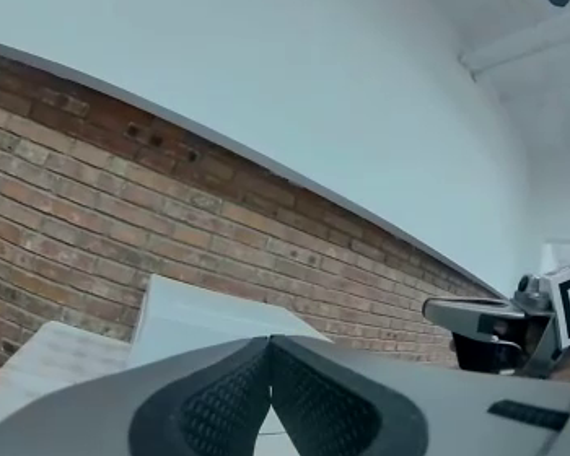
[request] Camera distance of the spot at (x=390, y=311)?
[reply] It's 121.2 cm away.
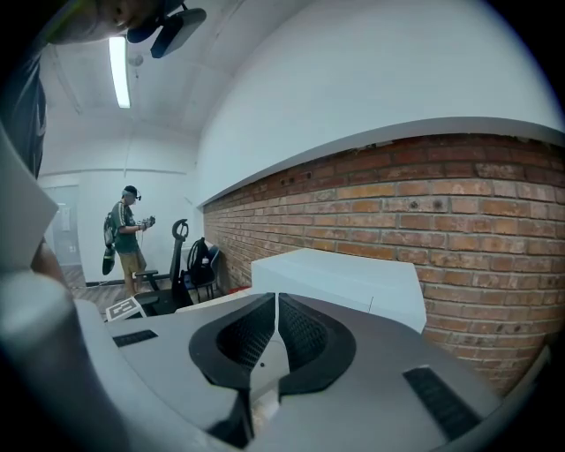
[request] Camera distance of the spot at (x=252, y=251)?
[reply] It's 110.9 cm away.
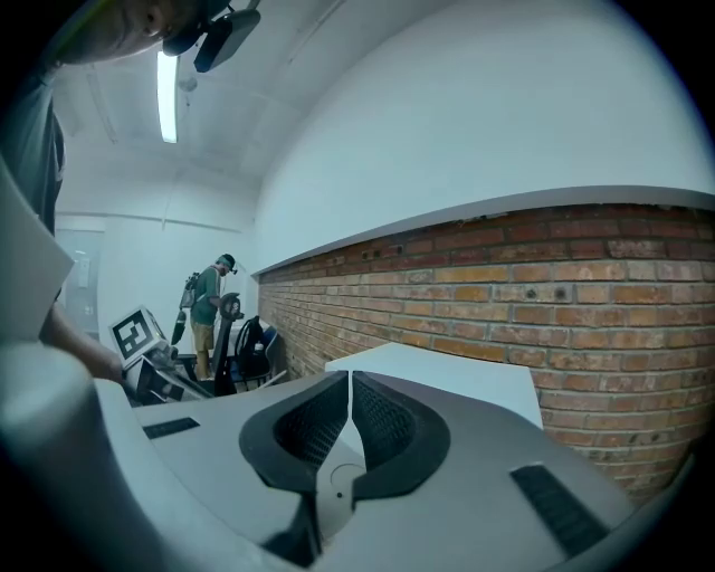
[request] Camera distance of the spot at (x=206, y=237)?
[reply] It's 202.1 cm away.
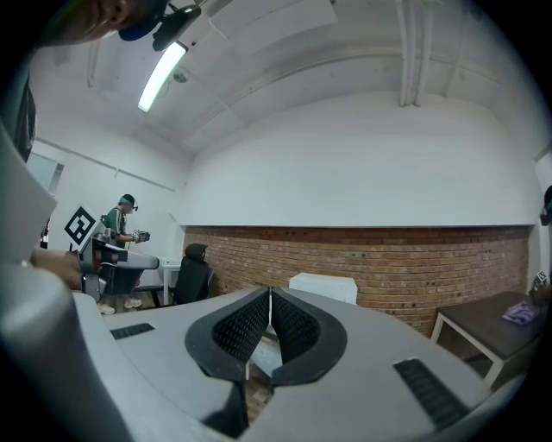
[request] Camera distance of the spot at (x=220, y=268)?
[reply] It's 175.0 cm away.
